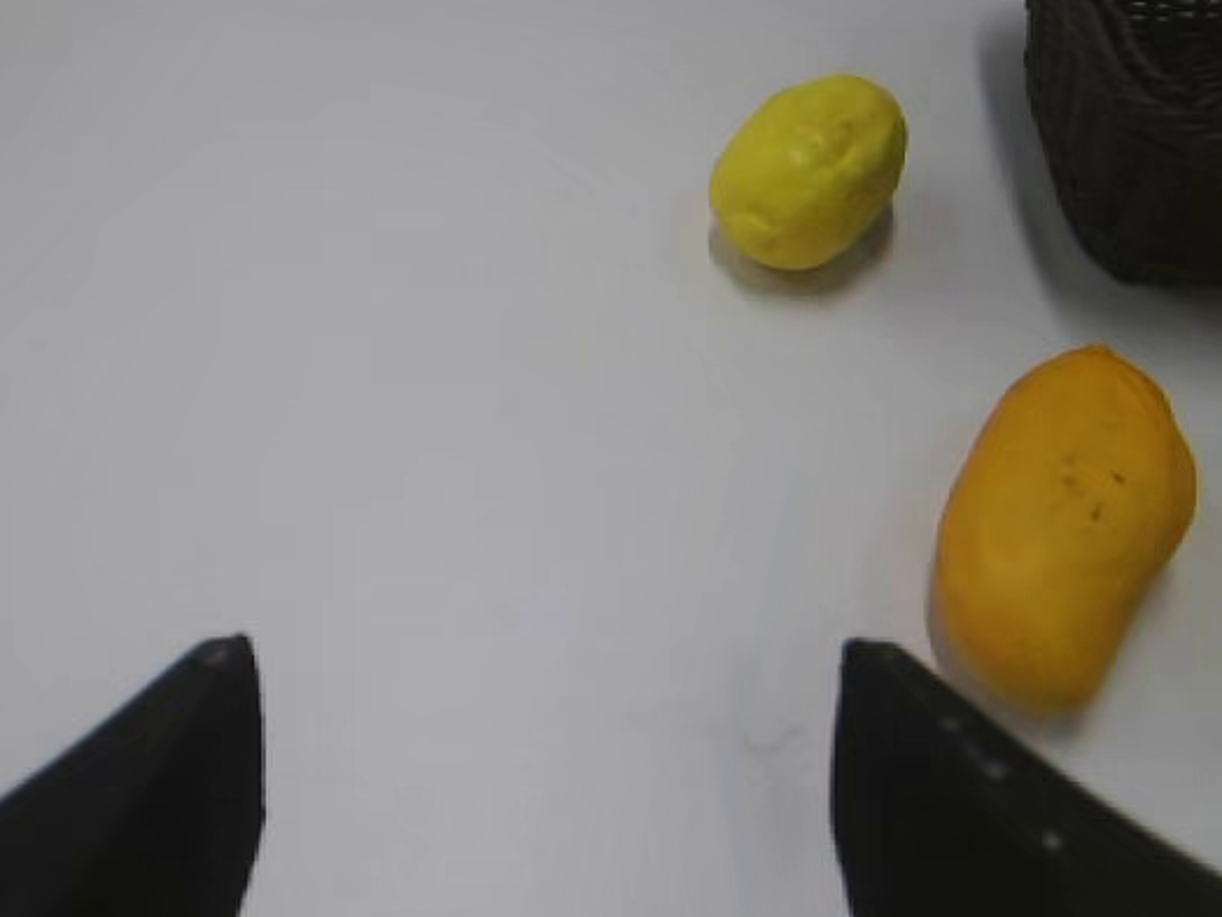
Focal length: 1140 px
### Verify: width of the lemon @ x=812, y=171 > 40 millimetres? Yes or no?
yes

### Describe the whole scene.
Two fruit-like objects, one bright yellow and one orange-yellow, rest on a plain pale surface. Part of a dark woven container shows in the top right corner. Two dark gripper fingers reach in from the bottom of the view.

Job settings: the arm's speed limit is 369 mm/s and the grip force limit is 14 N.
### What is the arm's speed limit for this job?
The arm's speed limit is 369 mm/s.

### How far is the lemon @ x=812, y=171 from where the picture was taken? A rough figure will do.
around 409 millimetres

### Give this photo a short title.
Gripper Above Two Fruits

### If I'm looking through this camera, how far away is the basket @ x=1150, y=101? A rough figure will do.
around 369 millimetres

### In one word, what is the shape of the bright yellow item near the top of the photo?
Oval

